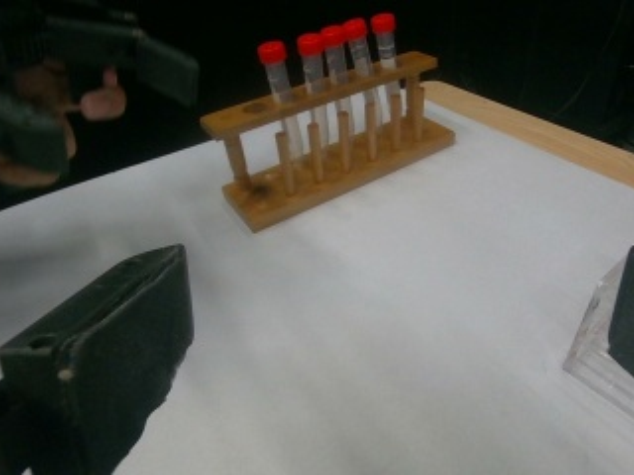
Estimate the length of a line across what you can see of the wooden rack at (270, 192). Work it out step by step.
True span ≈ 19.9 cm
Opposite edges: (234, 172), (423, 109)
Span in the image = √((423 - 234)² + (172 - 109)²) = 199 px
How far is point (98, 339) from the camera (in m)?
0.062
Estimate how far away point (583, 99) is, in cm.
139.6
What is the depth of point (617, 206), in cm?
36.8
